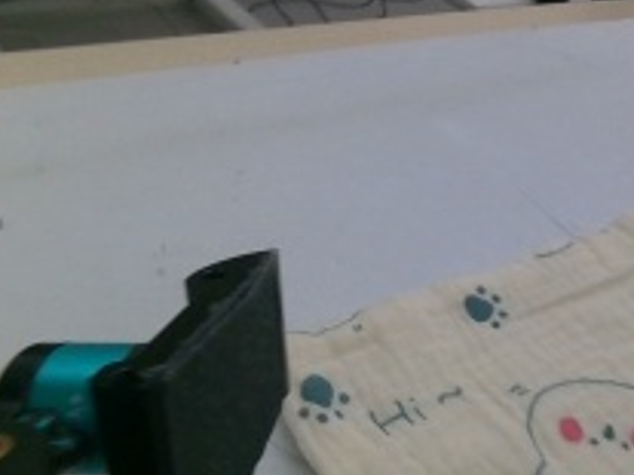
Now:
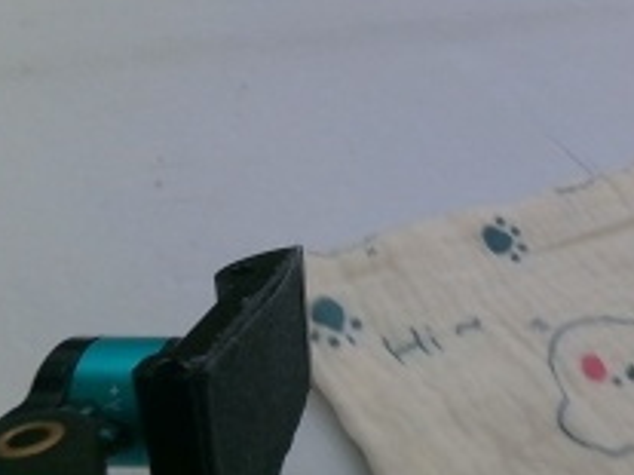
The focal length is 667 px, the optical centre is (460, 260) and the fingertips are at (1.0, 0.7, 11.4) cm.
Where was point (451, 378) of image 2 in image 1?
[434, 447]
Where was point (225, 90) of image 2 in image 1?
[223, 176]
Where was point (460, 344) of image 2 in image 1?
[443, 413]
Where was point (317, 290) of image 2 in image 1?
[306, 365]
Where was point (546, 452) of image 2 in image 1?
out of view
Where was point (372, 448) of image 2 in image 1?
out of view
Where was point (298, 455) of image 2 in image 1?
out of view
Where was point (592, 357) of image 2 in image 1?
[570, 419]
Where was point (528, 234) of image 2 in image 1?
[508, 300]
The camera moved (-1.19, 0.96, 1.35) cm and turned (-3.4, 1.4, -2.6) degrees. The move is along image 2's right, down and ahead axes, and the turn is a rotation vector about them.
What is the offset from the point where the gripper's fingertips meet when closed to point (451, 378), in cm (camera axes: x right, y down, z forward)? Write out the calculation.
In image 1: (434, 447)
Lens distortion: small
Corrected for the turn = (434, 447) rotated by (3.4, -1.4, 2.6) degrees = (411, 403)
Disparity in x = 411 − 451 = -40 px
Pixels from centre = 411 − 460 = -49 px
Depth = (focal length × move right − pixels from centre × move ahead) ÷ disparity = (667 × (-1.19) − (-49) × 1.35) ÷ (-40) = (-793.73 − (-66.15)) ÷ (-40) = -727.58 ÷ (-40) = 18.2 cm
Right of the camera = (x − centre x) × depth ÷ focal length = (451 − 460) × 18.2 ÷ 667 = -0.2 cm
Down from the camera = (y − centre y) × depth ÷ focal length = (378 − 260) × 18.2 ÷ 667 = 3.2 cm
Offset = (right, down, depth) − fingertips = (-0.2, 3.2, 18.2) − (1.0, 0.7, 11.4) = (-1.2, 2.5, 6.8) cm
Would the fingertips close on that exact spot? no
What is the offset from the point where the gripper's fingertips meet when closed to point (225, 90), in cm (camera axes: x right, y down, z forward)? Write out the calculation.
In image 1: (223, 176)
Lens distortion: small
Corrected for the turn = (223, 176) rotated by (3.4, -1.4, 2.6) degrees = (207, 123)
Disparity in y = 123 − 90 = 33 px
Pixels from centre = 123 − 260 = -137 px
Depth = (focal length × move down − pixels from centre × move ahead) ÷ disparity = (667 × 0.96 − (-137) × 1.35) ÷ 33 = (640.32 − (-184.95)) ÷ 33 = 825.27 ÷ 33 = 25.0 cm
Right of the camera = (x − centre x) × depth ÷ focal length = (225 − 460) × 25.0 ÷ 667 = -8.8 cm
Down from the camera = (y − centre y) × depth ÷ focal length = (90 − 260) × 25.0 ÷ 667 = -6.4 cm
Offset = (right, down, depth) − fingertips = (-8.8, -6.4, 25.0) − (1.0, 0.7, 11.4) = (-9.8, -7.1, 13.6) cm
Would the fingertips close on that exact spot? no
